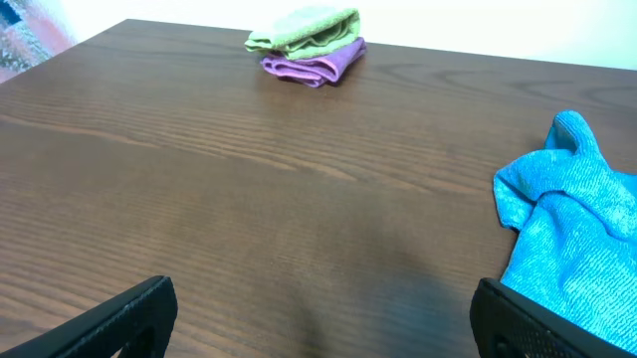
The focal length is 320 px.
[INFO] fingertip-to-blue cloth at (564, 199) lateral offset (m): right by 0.196
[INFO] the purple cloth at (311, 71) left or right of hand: left
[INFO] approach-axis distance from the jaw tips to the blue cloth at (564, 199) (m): 0.153
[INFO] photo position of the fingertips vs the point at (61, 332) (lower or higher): higher
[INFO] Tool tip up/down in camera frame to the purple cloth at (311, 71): up
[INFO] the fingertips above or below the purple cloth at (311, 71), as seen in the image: below
